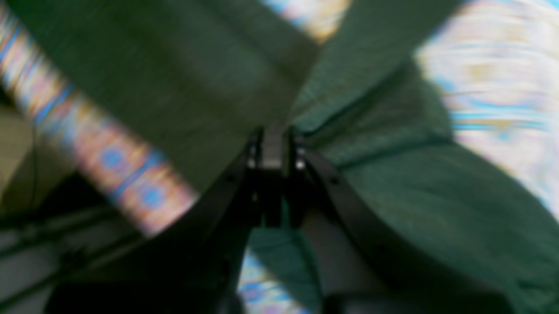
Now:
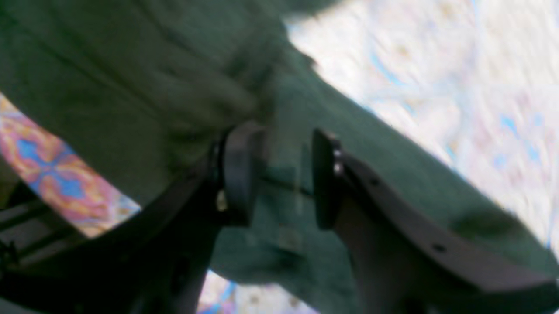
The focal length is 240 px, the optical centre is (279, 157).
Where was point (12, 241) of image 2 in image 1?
[84, 245]
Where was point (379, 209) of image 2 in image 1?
on the gripper
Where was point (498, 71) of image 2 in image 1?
out of view
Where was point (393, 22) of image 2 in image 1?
[485, 46]
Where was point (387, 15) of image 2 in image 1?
[479, 38]
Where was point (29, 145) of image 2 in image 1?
[117, 153]
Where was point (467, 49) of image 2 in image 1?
out of view
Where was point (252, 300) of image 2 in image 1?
out of view
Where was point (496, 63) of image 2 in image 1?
out of view
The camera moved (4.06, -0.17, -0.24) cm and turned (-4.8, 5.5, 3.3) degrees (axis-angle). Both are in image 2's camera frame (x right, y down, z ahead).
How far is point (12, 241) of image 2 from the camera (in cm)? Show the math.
Match in image 1: (84, 245)
Lens distortion: too large to triangulate
Estimated depth ≈ 18.4 cm
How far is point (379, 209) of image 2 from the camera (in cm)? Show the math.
Match in image 1: it moves with the camera, so can't triangulate
Estimated depth ≈ 6.7 cm
